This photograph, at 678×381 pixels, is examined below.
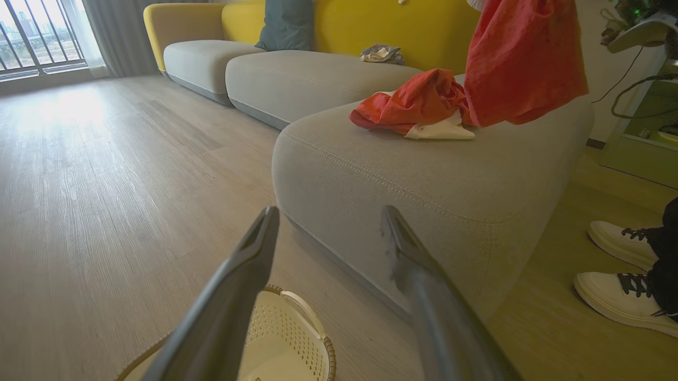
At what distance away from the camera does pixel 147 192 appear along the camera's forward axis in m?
0.947

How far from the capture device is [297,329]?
1.490ft

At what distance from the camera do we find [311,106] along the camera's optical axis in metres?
1.085

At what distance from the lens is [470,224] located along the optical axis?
0.358 meters

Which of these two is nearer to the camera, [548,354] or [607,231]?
[548,354]

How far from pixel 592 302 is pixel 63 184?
177.9 cm

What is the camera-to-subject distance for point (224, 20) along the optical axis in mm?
2235

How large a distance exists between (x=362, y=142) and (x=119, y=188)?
1.003 m

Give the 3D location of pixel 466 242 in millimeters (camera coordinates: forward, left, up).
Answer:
(357, -180, -84)

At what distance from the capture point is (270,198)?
0.929m

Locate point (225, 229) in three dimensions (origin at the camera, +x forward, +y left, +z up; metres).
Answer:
(0.794, 0.343, -0.146)

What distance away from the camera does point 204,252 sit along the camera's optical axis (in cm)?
71.8

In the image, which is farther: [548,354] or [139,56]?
[139,56]

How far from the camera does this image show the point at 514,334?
0.552 metres

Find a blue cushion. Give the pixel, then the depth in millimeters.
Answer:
[288,24], 1543 millimeters

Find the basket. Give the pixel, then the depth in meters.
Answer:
(312, 322), 0.399 meters

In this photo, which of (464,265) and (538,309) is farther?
(538,309)

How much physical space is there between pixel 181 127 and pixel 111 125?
18.48 inches

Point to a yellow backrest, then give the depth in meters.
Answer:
[370,24], 1.300 meters

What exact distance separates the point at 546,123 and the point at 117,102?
2.515 metres
